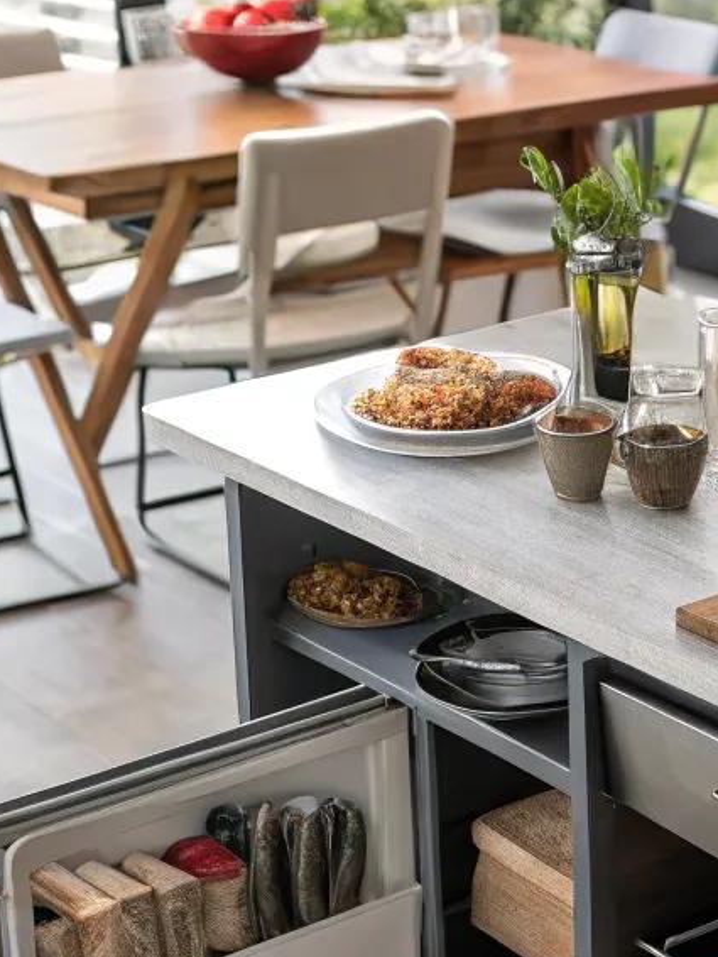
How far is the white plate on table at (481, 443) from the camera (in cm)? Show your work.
Endpoints: (313, 411), (559, 391)
Actual span ≈ 28.0 cm
Span in pixels = √((559 - 313)² + (411 - 391)²) = 247 px
Focal length ≈ 2530 px
Distance = focal length · actual span / span in pixels = 2530 · 28.0 / 247 = 286.8 cm
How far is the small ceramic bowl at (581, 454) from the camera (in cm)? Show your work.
Endpoints: (580, 404), (580, 506)
Actual span ≈ 10.9 cm
Span in pixels = 506 - 404 = 102 px
Distance = focal length · actual span / span in pixels = 2530 · 10.9 / 102 = 270.4 cm
